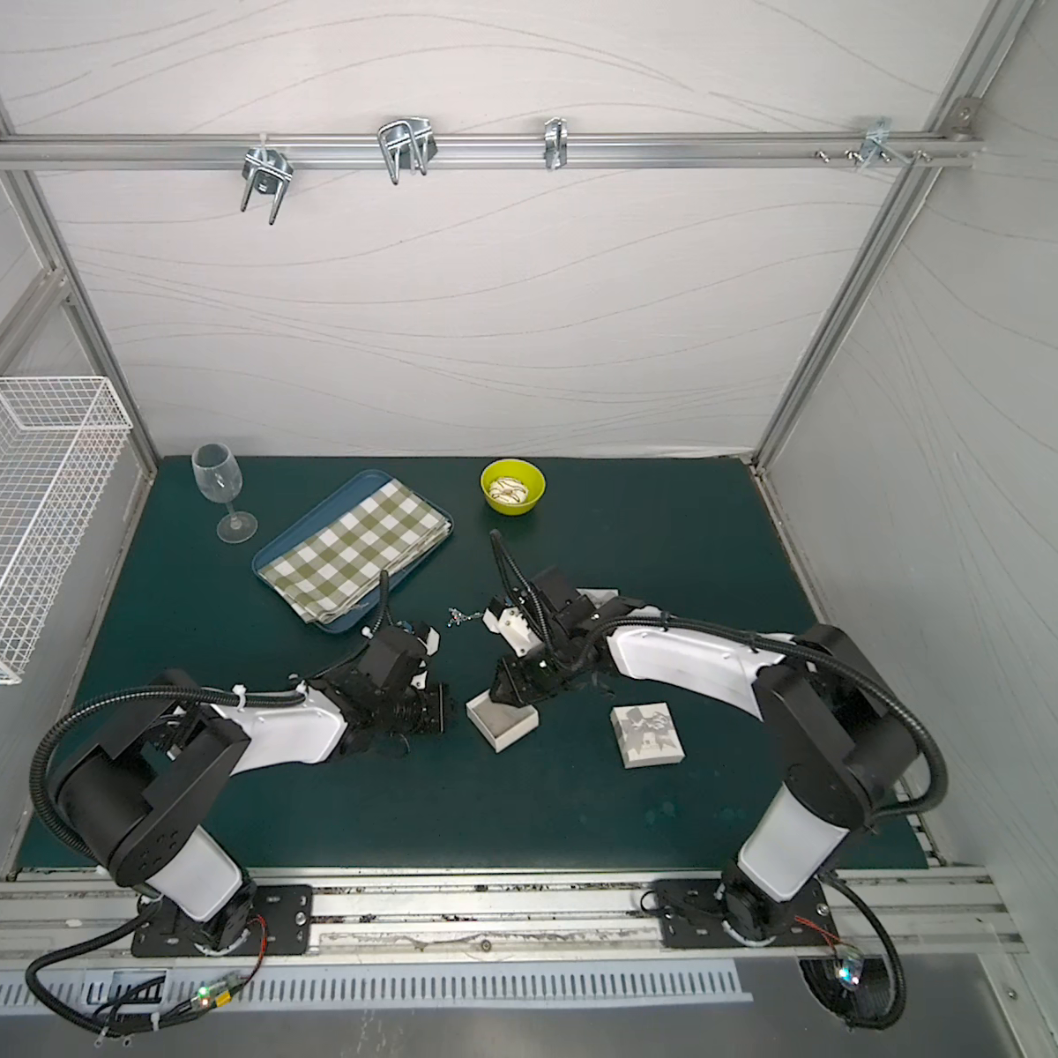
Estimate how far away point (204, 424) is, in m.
1.207
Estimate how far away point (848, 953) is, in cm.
72.9
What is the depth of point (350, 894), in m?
0.784
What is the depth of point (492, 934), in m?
0.746
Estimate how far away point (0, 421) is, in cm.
79.0
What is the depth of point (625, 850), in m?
0.806
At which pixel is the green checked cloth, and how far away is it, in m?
(341, 565), 1.077 m
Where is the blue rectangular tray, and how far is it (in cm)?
(322, 518), 114.1 cm
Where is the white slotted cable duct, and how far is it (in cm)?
(112, 993), 73.1 cm
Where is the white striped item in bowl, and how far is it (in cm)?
(508, 489), 115.3 cm
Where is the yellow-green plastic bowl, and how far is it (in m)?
(532, 476), 1.162 m
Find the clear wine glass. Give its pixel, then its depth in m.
(216, 471), 0.997 m
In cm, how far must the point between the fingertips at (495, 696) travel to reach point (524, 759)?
9.0
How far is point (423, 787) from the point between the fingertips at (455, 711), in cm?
10.8
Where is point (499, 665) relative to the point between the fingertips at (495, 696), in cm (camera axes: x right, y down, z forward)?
-0.4, -6.6, -9.3
